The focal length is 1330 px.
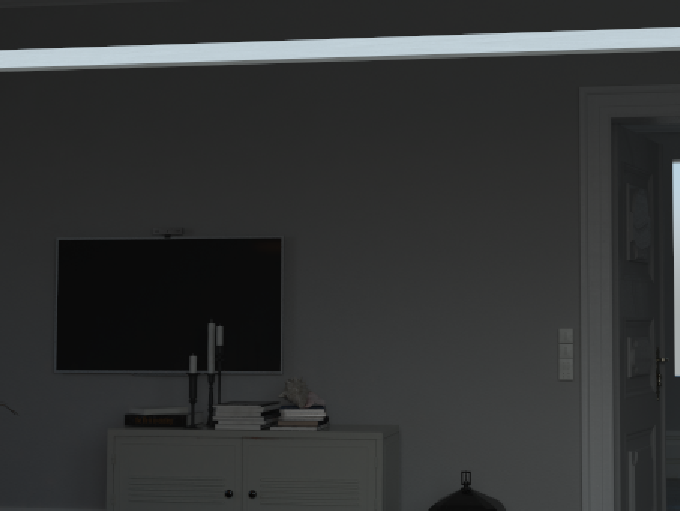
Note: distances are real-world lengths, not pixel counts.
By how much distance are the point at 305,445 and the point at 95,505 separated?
1.26 meters

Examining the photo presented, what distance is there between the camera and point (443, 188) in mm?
5803

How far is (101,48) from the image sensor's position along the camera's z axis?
1307 millimetres

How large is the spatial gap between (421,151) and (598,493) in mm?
1658

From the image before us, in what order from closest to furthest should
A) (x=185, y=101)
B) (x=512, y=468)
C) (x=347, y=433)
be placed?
(x=347, y=433) < (x=512, y=468) < (x=185, y=101)

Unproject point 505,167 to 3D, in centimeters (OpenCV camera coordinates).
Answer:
(72, -38, 575)

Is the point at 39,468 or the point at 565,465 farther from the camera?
the point at 39,468

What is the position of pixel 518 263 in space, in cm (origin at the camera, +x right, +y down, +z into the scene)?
(77, 4, 571)

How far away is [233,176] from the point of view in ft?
19.7

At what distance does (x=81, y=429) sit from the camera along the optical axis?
611 cm

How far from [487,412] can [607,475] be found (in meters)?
0.57

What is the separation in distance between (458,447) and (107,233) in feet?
6.11

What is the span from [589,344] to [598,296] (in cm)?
21

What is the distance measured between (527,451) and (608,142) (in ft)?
4.49

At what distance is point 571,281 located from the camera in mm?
5663

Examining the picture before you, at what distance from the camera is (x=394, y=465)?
5.53 m

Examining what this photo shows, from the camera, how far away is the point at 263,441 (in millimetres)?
5389

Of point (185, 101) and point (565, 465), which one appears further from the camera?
point (185, 101)

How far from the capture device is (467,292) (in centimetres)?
576

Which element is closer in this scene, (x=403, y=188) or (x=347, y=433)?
(x=347, y=433)

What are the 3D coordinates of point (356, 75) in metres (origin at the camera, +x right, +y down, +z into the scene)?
(0.08, -0.80, 5.92)

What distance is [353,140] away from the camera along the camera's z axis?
5.90m

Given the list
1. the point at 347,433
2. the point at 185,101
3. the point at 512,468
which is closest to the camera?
the point at 347,433
